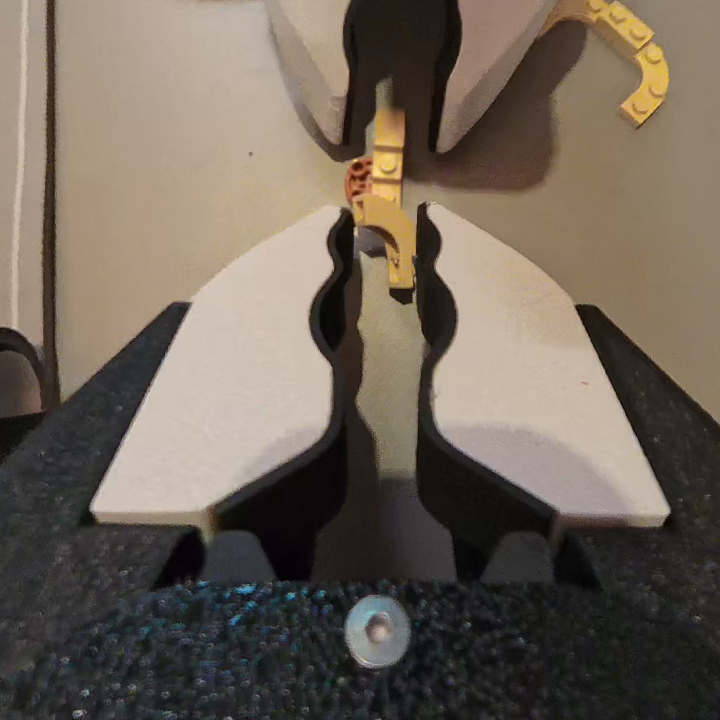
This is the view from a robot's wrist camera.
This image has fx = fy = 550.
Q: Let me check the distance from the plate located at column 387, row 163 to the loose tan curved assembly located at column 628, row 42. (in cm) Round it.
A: ~8 cm
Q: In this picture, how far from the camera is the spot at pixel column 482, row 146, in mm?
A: Approximately 152 mm.
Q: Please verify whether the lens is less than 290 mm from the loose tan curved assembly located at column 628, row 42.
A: Yes.
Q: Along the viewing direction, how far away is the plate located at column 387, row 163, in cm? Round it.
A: I'd estimate 14 cm.
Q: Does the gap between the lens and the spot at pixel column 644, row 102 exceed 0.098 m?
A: Yes.
